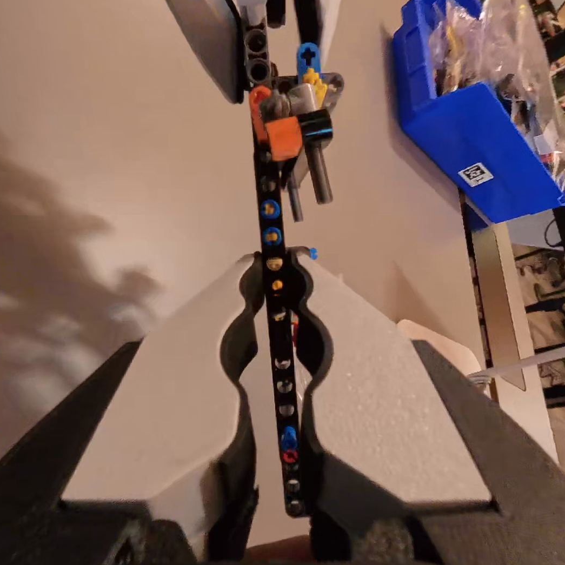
1. Tell me the distance between the camera and point <192, 17>.
134 millimeters
2. Need the closer of point <132, 479> and the long black holed beam located at <276, 346> to the camera.
Point <132, 479>
3. Quick check: how far is the long black holed beam located at <276, 346> from point <92, 87>?
195 millimeters
4. Which has the larger depth value, point <470, 90> or point <92, 87>?
Point <470, 90>
